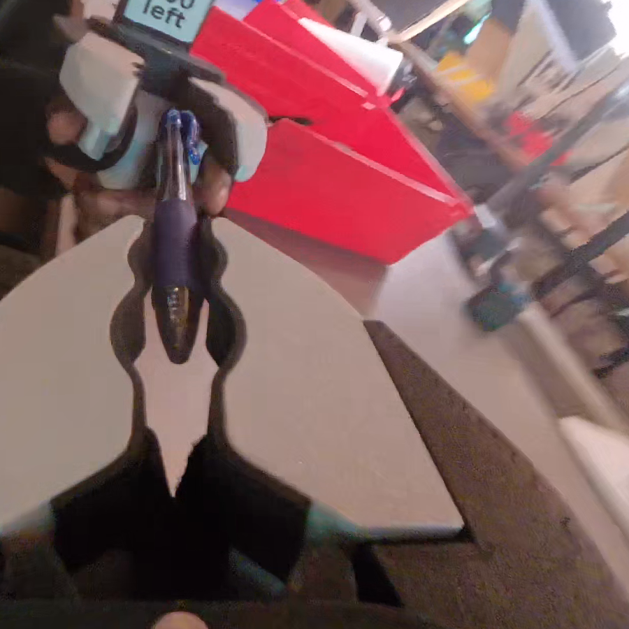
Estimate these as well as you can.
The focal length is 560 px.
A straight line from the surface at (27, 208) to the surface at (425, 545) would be 0.435 m long.
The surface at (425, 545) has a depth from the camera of 0.070 m.
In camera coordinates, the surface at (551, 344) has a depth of 0.887 m.
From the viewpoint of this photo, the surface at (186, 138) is 0.163 m away.
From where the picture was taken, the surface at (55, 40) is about 0.195 m away.
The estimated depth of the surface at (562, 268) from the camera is 1.879 m.
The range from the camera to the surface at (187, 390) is 0.330 m.
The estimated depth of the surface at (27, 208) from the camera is 0.411 m.
